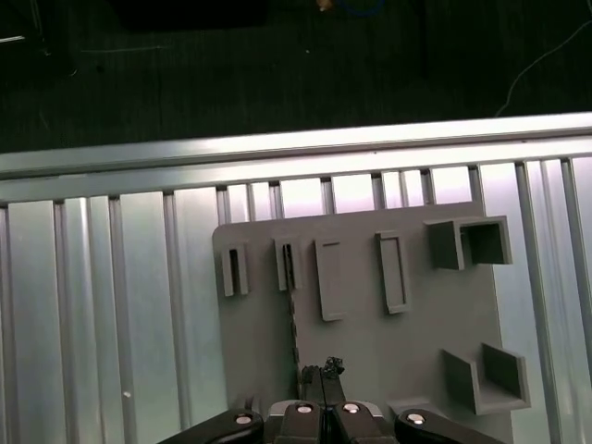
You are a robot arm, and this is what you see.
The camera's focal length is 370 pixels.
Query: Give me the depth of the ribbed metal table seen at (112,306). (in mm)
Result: about 266 millimeters
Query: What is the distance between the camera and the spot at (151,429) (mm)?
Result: about 262 millimeters
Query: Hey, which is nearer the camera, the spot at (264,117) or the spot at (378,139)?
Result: the spot at (378,139)
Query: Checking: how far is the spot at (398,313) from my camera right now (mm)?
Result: about 272 millimeters
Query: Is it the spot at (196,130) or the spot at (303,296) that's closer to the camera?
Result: the spot at (303,296)
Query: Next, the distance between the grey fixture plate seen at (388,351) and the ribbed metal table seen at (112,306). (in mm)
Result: about 205 millimeters
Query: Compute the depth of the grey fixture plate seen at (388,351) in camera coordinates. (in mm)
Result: about 270 millimeters
